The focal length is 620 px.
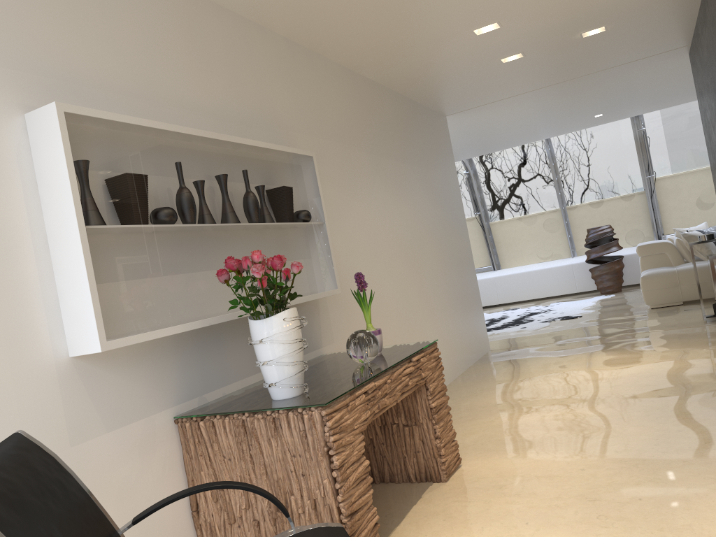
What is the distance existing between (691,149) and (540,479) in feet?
32.4

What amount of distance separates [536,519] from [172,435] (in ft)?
5.40

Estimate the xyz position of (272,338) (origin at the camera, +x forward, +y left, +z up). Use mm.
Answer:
(2571, 355, -288)

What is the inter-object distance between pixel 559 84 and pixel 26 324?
251 inches

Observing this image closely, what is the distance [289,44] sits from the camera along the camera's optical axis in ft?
14.0

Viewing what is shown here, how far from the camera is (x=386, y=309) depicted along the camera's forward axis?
498 cm

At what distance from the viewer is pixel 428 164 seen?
663 centimetres

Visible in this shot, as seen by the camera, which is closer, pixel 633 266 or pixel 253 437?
pixel 253 437

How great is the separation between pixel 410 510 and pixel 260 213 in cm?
171

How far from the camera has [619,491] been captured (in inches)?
113

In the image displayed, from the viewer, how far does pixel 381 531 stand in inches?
115

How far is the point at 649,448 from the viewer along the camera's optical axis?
3344mm

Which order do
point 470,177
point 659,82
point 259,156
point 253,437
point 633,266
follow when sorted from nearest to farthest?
1. point 253,437
2. point 259,156
3. point 659,82
4. point 633,266
5. point 470,177

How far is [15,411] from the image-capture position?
209cm

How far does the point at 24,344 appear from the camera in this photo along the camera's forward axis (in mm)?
2159

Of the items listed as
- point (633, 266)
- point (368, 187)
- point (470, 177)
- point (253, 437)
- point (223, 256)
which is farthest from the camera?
point (470, 177)

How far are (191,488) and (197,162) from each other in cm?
153

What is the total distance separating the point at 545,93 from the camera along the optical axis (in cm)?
735

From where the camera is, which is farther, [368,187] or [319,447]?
[368,187]

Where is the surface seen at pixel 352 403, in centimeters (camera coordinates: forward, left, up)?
(257, 2, -56)

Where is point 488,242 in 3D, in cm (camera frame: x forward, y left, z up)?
(1273, -268, 54)

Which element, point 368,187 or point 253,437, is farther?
point 368,187

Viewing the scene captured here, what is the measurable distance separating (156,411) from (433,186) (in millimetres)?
4569
